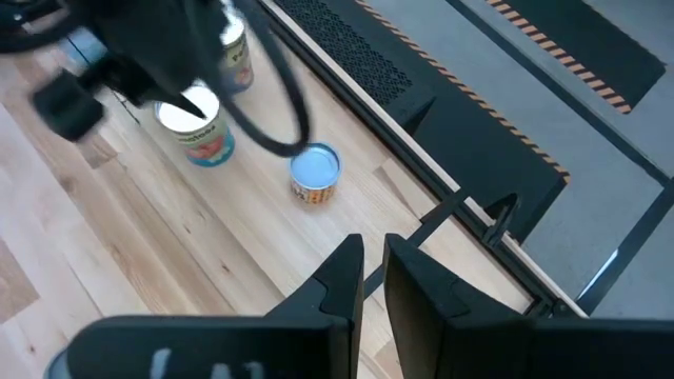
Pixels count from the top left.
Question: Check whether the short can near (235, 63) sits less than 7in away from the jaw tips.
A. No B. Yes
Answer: A

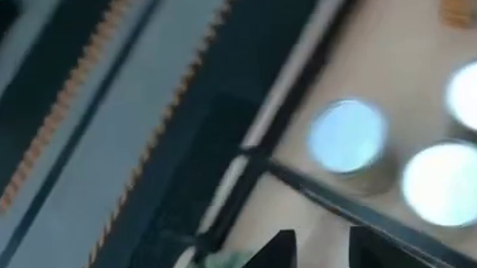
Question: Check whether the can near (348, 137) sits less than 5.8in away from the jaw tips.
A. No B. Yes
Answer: A

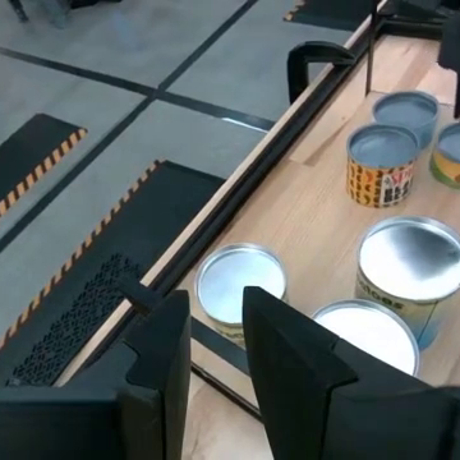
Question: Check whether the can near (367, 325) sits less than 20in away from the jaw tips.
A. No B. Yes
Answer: B

